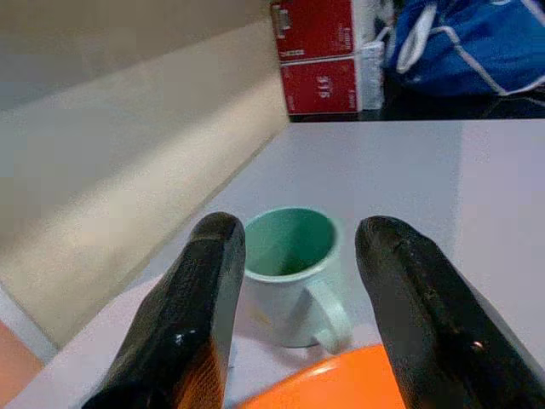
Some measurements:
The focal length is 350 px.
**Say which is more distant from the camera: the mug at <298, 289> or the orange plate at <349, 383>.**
The mug

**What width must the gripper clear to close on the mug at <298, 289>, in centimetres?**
6.8 cm

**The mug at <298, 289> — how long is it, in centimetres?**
10.4 cm

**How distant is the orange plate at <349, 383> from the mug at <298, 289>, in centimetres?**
6.0 cm

